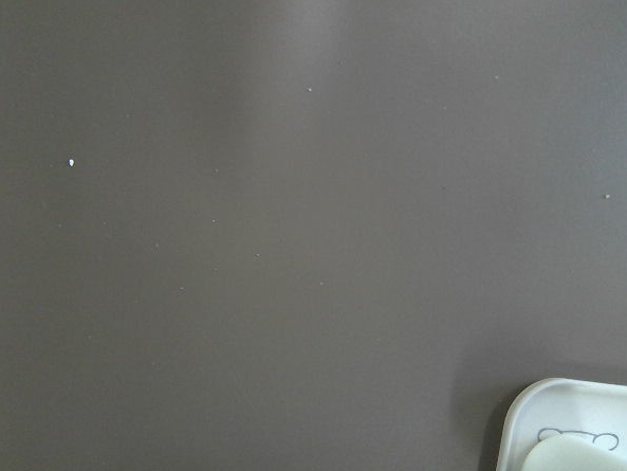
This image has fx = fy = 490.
Point [69, 161] has a depth from the camera of 270 mm.
Checking point [144, 93] against point [622, 301], the one with less depth is point [144, 93].
Point [89, 370] sits 276 mm from the camera.
The picture puts point [184, 14] at a depth of 274 mm.
Straight-line distance, point [69, 161] to point [144, 93]: 55 mm.
From the lens, point [397, 390] is about 301 mm away.
